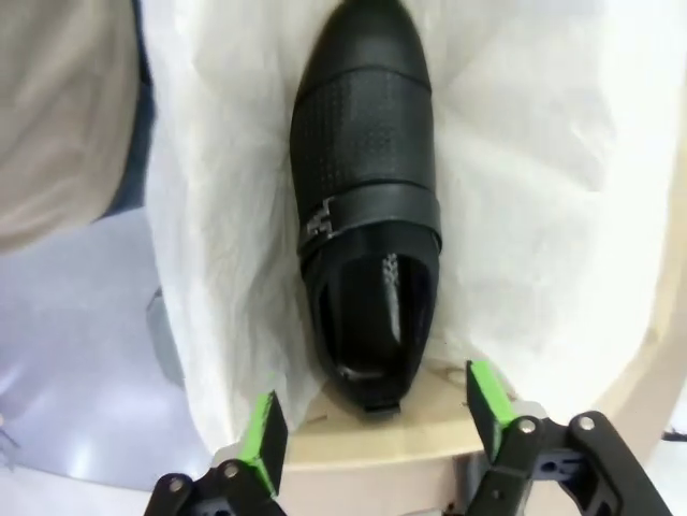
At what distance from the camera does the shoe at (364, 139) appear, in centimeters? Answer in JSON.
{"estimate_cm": 19.9}
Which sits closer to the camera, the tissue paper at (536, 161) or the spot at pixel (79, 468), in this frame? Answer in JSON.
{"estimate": "tissue paper at (536, 161)"}
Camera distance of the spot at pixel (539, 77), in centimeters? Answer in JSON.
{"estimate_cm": 24.7}
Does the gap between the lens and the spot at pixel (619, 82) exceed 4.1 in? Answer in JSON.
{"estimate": true}
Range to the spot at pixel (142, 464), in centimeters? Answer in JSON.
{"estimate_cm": 147.6}
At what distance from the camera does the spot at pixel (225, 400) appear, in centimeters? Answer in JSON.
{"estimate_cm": 18.7}
